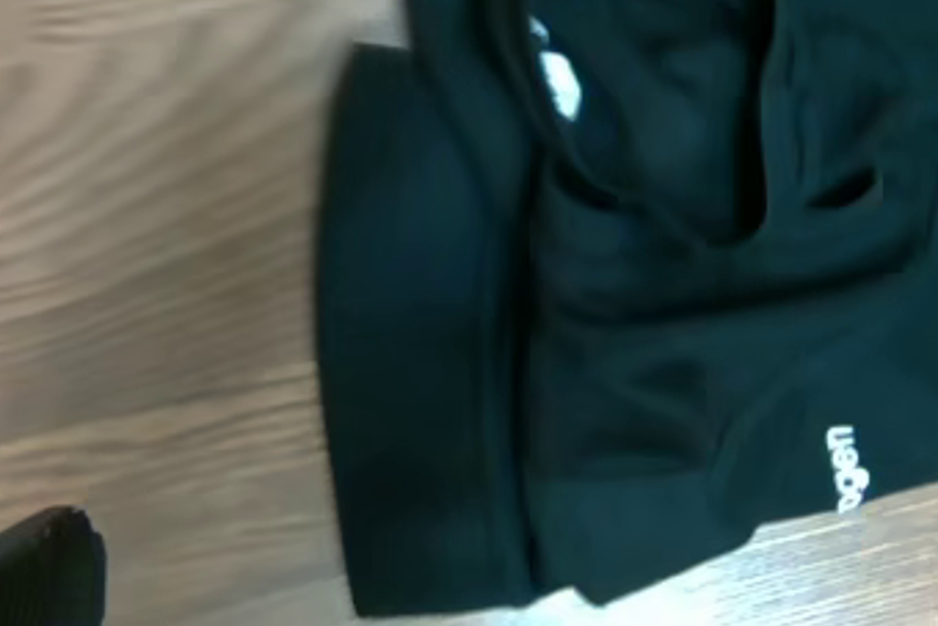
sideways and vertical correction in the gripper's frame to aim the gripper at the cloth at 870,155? Right by 112 mm and down by 32 mm
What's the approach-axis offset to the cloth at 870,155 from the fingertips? About 208 mm
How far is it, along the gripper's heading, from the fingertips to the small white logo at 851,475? About 185 mm
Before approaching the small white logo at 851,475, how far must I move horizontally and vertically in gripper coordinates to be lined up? Right by 117 mm and down by 148 mm
